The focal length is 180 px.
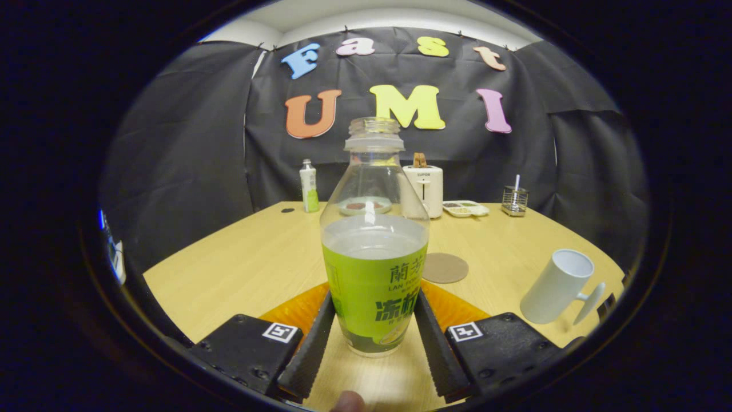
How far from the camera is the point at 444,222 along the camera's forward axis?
0.487 m

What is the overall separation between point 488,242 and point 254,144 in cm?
108.8

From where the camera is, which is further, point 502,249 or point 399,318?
point 502,249

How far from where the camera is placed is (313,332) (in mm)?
74

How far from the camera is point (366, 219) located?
91 millimetres

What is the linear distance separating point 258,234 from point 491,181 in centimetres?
94.2

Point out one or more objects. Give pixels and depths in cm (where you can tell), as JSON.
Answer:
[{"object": "wire holder", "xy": [514, 201]}, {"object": "wooden table", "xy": [251, 269], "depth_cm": 27.3}, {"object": "plate", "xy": [359, 205], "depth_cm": 9.3}, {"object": "small green-and-white bottle", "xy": [310, 186], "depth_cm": 61.9}, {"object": "divided tray", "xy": [466, 208], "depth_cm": 57.0}, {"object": "white toaster", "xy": [422, 189], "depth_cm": 50.0}]

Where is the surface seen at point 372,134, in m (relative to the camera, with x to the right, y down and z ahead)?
(0.000, -0.048, 0.095)

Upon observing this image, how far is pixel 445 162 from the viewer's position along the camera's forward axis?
736 mm

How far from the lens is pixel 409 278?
96mm

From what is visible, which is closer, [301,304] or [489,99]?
[301,304]

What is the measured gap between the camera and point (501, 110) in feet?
1.981

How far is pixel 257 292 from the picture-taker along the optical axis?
8.45 inches

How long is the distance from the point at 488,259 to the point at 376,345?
28.7cm

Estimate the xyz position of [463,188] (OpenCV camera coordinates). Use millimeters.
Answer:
(413, -110, 752)

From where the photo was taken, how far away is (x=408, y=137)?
0.743 m

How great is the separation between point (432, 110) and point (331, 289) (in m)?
0.886

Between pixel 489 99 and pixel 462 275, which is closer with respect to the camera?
pixel 462 275
